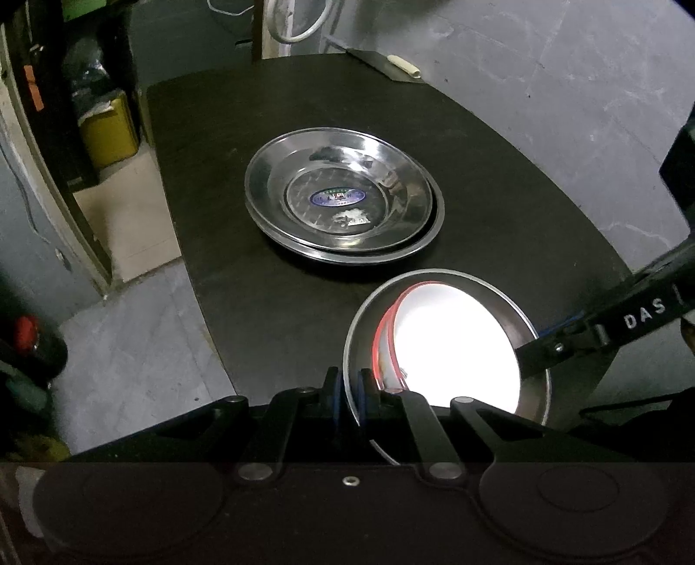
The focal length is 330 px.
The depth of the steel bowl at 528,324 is 18 cm.
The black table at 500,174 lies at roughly 37 cm from the camera.
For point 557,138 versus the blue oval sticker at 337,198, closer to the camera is the blue oval sticker at 337,198.
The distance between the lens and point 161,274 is 103 cm.
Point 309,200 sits 27 cm from the camera.
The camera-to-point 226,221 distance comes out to 26 cm.
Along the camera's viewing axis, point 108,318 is 91 cm out.
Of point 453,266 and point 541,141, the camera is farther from point 541,141.
